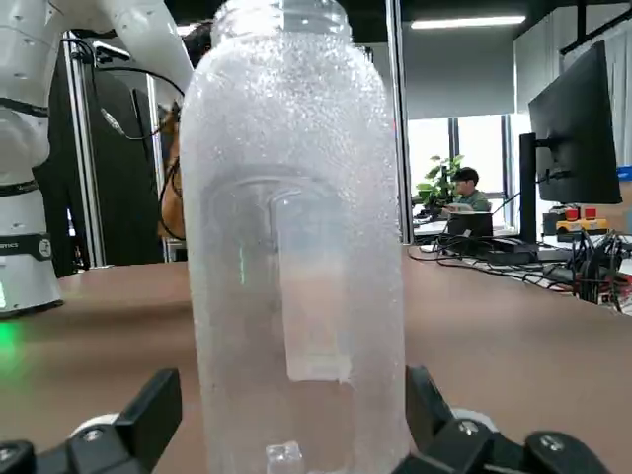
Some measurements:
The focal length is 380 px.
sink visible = NO
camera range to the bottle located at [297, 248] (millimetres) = 132
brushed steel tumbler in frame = NO
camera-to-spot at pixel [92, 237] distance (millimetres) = 1345
